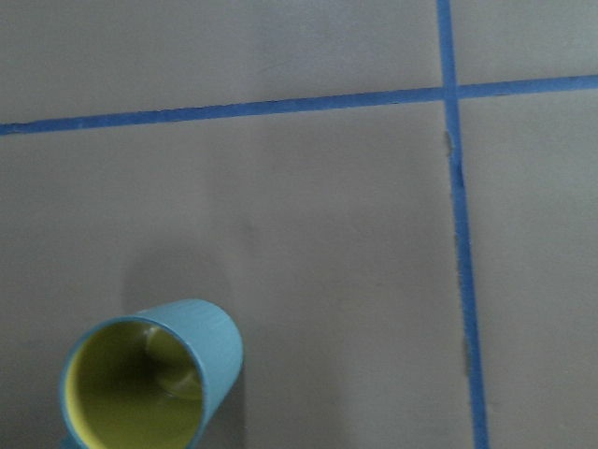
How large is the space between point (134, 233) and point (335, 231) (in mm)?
155

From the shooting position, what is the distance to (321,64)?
12.92 inches

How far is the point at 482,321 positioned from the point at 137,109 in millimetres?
305

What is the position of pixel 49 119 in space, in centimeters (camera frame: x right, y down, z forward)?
(-20.0, -8.3, 34.4)

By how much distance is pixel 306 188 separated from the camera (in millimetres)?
325

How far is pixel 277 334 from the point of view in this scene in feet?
1.056

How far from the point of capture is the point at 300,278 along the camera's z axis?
1.057ft

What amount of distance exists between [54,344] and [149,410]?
0.105 m

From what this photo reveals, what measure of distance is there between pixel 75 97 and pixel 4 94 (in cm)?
6.1

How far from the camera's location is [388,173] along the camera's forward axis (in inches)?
12.60

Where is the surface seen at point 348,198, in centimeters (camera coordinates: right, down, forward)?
(3.6, -1.8, 32.2)

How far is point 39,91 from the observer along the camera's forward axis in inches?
13.61

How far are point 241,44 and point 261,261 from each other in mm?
168

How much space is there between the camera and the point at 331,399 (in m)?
0.317

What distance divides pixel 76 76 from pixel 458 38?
0.298 meters

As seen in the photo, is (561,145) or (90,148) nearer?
(561,145)

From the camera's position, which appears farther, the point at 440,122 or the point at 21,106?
the point at 21,106

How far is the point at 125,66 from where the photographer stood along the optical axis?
341 millimetres

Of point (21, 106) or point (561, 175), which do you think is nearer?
point (561, 175)

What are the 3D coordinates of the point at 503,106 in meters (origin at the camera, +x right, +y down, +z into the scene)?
(0.148, -0.085, 0.315)

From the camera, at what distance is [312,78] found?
0.328 metres
